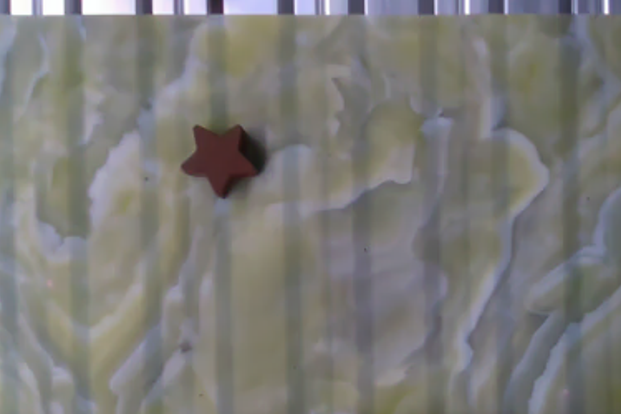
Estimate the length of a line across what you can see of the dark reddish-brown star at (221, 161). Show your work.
Real size ≈ 3.6 cm
Opposite edges: (184, 161), (250, 161)
Size in the image = 250 - 184 = 66 px
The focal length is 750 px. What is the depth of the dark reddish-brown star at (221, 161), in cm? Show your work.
Depth = focal length × real size / size in the image = 750 × 3.6 / 66 = 40.9 cm
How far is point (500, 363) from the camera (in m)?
0.42
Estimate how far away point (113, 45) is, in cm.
42.1
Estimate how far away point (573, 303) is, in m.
0.43
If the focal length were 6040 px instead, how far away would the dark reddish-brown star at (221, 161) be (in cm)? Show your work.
Depth = focal length × real size / size in the image = 6040 × 3.6 / 66 = 329.5 cm
